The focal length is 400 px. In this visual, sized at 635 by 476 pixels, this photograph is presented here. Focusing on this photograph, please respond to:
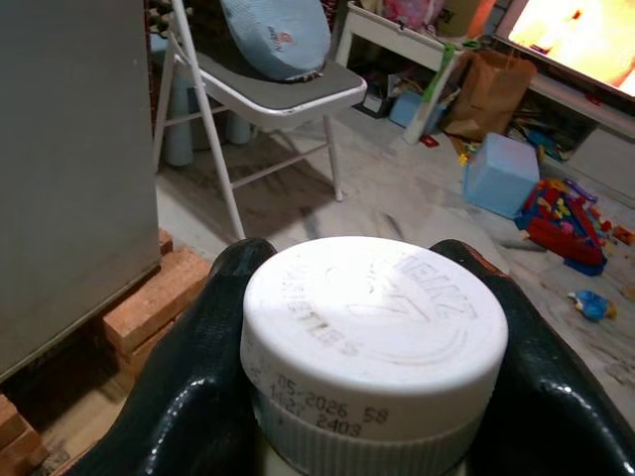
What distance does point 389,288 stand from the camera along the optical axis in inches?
2.50

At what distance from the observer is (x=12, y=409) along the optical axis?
0.57 meters

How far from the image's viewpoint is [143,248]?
26.64 inches

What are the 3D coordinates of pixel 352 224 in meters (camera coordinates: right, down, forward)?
(0.115, -0.029, 1.287)

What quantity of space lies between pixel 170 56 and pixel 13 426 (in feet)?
2.56

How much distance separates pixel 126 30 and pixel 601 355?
1.39m

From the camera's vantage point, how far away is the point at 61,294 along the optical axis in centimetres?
56.1

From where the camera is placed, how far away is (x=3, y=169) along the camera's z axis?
39.8 cm

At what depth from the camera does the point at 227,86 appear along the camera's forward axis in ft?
2.81

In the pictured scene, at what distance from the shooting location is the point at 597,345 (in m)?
1.18

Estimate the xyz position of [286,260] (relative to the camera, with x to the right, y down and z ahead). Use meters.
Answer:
(-0.005, 0.005, 0.068)

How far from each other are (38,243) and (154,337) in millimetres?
333

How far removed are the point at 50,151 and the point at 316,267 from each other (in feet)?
1.56

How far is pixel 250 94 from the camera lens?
85.2 cm

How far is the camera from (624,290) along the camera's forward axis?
55.18 inches

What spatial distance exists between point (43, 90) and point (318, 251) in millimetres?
441

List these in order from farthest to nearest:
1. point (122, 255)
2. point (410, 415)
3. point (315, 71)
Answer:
point (315, 71)
point (122, 255)
point (410, 415)

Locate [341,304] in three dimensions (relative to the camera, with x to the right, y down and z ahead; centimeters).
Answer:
(0.4, 1.1, 6.0)

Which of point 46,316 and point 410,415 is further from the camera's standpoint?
point 46,316

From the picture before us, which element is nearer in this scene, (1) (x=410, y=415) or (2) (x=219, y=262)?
(1) (x=410, y=415)

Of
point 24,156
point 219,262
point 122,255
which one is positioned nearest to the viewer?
point 219,262

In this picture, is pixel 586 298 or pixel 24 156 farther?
pixel 586 298

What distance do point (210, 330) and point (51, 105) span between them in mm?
452
